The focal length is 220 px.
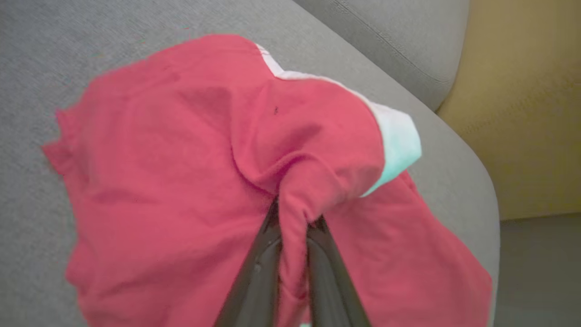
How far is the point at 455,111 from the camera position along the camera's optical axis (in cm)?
43.4

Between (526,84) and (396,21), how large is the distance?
9.00 inches

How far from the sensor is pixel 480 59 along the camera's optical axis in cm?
45.6

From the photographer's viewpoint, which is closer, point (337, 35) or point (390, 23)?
point (337, 35)

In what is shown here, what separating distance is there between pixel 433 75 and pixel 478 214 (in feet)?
0.851

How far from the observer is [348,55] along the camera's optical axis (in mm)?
267

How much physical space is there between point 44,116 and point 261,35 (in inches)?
7.17

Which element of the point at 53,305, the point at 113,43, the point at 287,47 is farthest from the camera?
the point at 287,47

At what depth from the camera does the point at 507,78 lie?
36.4 centimetres

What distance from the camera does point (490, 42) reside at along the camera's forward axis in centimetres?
46.1

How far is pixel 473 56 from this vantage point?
1.576 ft

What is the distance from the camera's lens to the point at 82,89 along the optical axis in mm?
140

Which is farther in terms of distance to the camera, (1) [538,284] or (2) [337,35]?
(1) [538,284]

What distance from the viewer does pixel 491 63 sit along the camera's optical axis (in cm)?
42.0

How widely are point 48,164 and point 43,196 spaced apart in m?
0.019

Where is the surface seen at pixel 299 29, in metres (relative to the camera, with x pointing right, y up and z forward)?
(0.010, 0.168, 0.245)

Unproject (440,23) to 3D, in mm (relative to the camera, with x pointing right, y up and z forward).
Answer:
(300, 317, 434)
